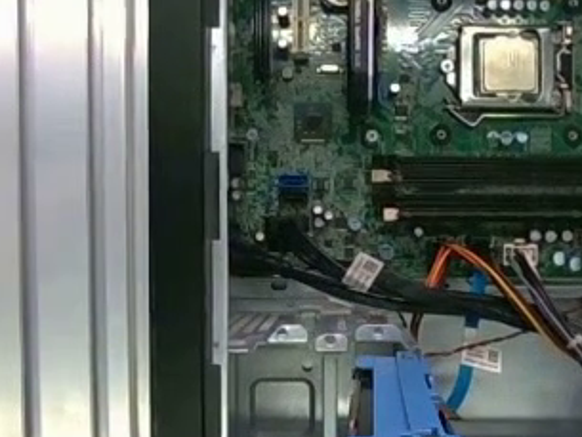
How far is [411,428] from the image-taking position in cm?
16.3

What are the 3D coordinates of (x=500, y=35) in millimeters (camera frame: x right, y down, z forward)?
(117, -102, 419)

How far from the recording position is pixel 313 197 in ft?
1.396

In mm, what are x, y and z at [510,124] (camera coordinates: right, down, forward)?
(124, -53, 422)

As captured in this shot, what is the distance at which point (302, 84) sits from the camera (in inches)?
16.89

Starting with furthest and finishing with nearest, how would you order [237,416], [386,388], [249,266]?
[237,416] → [249,266] → [386,388]

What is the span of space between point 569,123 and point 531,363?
5.60 inches

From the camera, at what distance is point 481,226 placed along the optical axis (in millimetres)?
414

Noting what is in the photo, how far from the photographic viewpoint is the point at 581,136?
0.419 m

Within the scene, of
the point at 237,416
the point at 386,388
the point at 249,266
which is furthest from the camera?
the point at 237,416

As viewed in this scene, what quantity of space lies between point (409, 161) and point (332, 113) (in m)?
0.051

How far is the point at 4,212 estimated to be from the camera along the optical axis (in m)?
0.457

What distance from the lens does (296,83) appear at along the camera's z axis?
42.9 cm

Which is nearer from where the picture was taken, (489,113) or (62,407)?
(489,113)

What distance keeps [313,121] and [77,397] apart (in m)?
0.212

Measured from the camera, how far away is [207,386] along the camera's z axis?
0.274m

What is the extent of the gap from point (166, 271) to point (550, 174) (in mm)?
241

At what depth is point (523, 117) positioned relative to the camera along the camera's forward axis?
1.379ft

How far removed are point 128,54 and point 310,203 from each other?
0.140 m

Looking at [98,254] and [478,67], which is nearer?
[478,67]

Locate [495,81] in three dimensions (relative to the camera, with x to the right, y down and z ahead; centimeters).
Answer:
(11.4, -7.7, 41.8)

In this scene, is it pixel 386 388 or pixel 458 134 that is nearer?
pixel 386 388

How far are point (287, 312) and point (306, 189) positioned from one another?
0.068 meters
